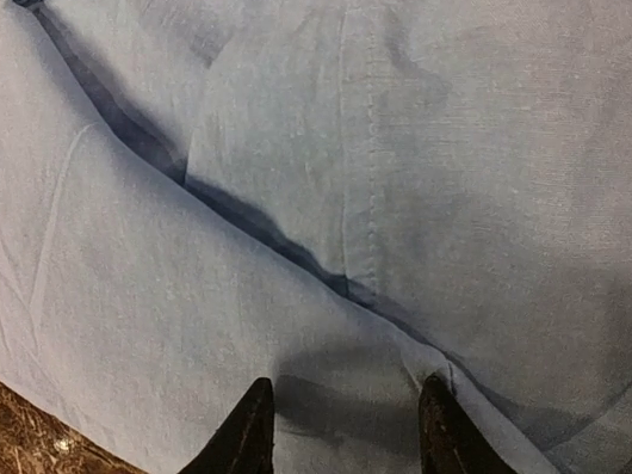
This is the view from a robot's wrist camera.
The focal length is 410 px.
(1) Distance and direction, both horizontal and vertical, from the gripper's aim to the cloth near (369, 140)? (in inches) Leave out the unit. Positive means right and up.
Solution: 0.2, 2.4
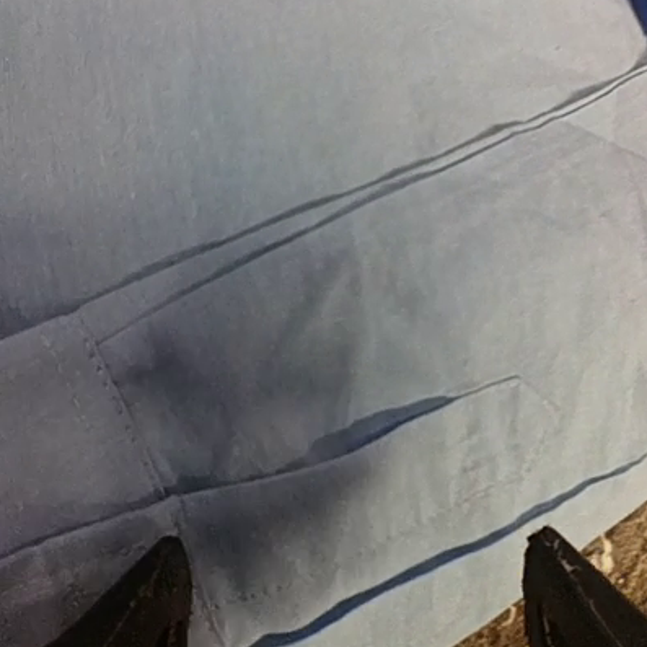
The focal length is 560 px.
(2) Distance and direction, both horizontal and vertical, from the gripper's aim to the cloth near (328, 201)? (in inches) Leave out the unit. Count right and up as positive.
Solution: -0.3, 1.9
